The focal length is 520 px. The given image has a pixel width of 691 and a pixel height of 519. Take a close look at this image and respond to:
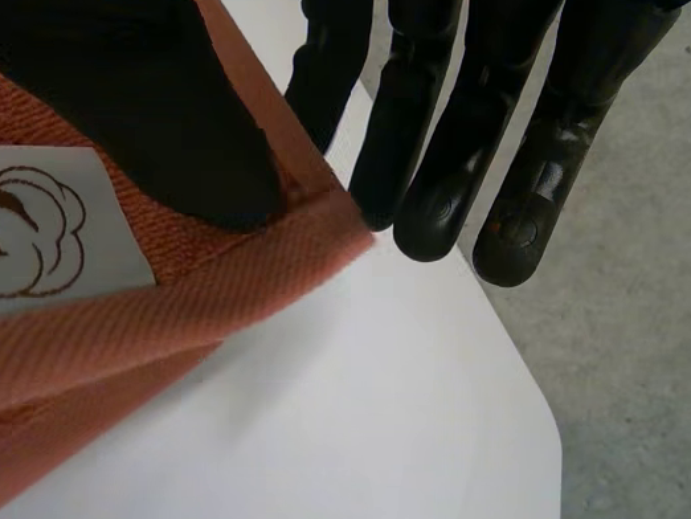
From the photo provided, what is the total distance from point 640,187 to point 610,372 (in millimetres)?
195

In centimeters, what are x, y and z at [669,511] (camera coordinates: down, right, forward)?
(27.6, 35.4, 55.8)

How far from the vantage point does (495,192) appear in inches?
21.47

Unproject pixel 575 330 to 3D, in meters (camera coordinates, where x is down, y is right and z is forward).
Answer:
(0.075, 0.243, 0.548)

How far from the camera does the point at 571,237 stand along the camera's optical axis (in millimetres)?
526

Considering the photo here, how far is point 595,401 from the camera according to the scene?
559mm

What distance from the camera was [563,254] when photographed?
53.3 cm

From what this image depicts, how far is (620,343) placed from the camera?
53.3 cm

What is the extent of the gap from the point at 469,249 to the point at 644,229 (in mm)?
169

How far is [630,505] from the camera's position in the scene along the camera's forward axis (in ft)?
1.883

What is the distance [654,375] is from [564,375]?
0.086 meters

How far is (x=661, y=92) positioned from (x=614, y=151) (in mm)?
61

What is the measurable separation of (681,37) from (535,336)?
310 mm

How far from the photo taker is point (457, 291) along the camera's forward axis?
20.12 inches

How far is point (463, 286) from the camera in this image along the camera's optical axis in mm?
530

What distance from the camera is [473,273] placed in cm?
56.6

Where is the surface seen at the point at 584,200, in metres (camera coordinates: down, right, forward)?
(-0.058, 0.235, 0.512)

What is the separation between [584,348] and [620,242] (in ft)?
0.390
